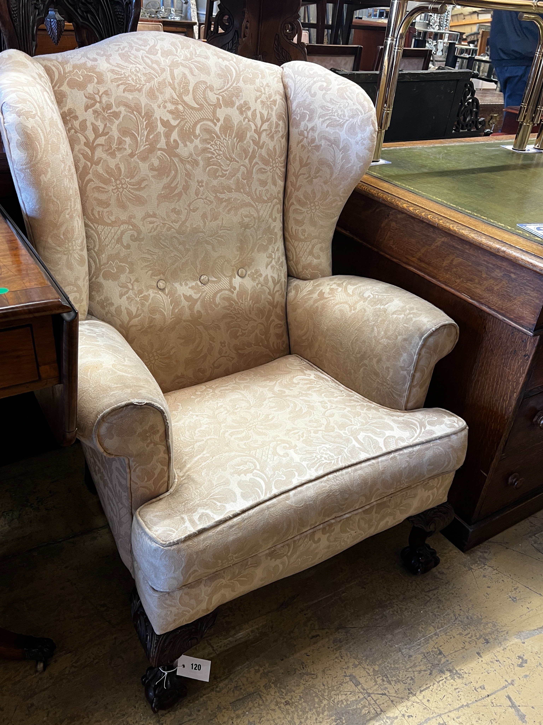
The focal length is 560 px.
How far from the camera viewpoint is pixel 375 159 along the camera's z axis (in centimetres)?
159

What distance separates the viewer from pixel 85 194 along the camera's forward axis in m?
1.08

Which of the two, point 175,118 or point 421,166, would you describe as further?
point 421,166

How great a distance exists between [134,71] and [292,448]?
0.79m

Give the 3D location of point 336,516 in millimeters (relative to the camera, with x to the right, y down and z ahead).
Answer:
(117, 279, 1012)

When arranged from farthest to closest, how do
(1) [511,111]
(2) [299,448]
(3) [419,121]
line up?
(1) [511,111] > (3) [419,121] > (2) [299,448]

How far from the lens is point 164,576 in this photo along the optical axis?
2.81 ft

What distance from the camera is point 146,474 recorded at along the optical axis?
89cm

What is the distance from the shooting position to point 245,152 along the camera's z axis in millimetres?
1229

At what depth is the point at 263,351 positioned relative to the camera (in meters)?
1.38

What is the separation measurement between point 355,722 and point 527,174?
1.46 m

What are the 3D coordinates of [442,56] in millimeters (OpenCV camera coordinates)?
(1372, -2458, 4488)

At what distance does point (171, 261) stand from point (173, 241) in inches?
1.7

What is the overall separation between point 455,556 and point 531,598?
0.18m

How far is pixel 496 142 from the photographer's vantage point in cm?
195

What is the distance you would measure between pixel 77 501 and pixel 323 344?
2.49 feet

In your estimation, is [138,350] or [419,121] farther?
[419,121]

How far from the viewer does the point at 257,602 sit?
124 cm

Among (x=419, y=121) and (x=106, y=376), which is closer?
(x=106, y=376)

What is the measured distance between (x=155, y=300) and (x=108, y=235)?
0.16 m

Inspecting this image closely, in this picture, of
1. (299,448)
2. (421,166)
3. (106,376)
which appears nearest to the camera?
(106,376)

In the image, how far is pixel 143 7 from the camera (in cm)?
403

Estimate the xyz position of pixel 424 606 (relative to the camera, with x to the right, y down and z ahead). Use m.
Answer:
(0.35, 0.55, 1.26)
